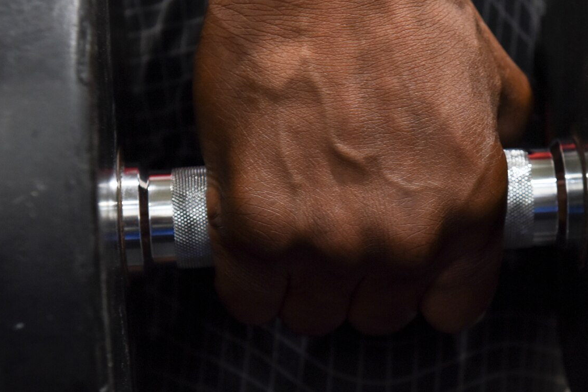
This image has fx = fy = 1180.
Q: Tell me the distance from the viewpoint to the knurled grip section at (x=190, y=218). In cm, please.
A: 33.9 cm
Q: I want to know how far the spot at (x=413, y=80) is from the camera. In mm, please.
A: 330 mm
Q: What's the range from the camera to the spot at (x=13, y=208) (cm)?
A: 27.8 cm
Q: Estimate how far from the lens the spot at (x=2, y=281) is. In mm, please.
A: 278 mm
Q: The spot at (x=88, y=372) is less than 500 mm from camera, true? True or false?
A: True
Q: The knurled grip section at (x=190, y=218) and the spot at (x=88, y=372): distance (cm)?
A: 6.8 cm
